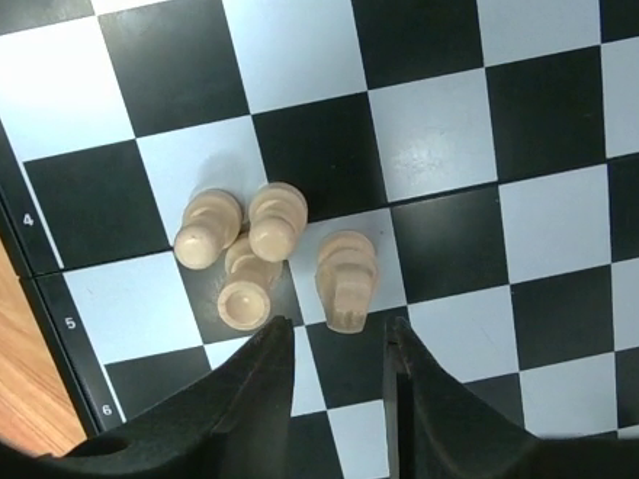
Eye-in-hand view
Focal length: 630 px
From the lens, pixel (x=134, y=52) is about 0.163 meters away.
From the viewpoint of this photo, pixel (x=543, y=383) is 0.198 meters away.
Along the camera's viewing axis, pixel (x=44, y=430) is 0.223 meters out.
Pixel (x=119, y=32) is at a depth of 0.161 meters.
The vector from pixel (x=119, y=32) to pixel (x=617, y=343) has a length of 0.172 meters.
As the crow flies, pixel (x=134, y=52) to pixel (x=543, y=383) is 0.157 meters.
